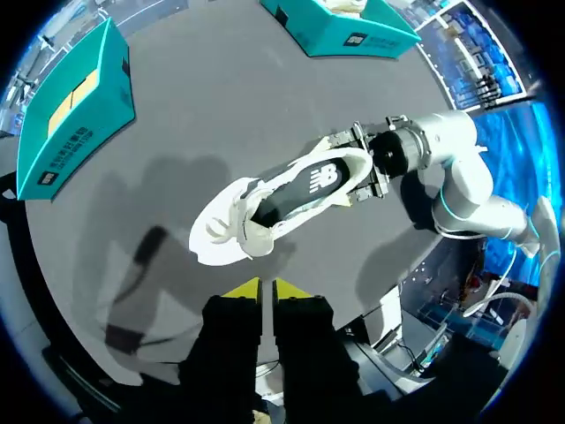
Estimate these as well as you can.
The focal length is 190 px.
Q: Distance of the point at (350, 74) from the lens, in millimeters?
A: 336mm
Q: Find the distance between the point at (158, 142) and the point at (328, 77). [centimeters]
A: 37.9cm
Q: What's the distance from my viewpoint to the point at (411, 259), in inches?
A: 15.7in
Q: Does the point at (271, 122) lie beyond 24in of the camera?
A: no
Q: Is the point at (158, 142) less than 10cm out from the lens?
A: no
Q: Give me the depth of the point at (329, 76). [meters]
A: 0.327m
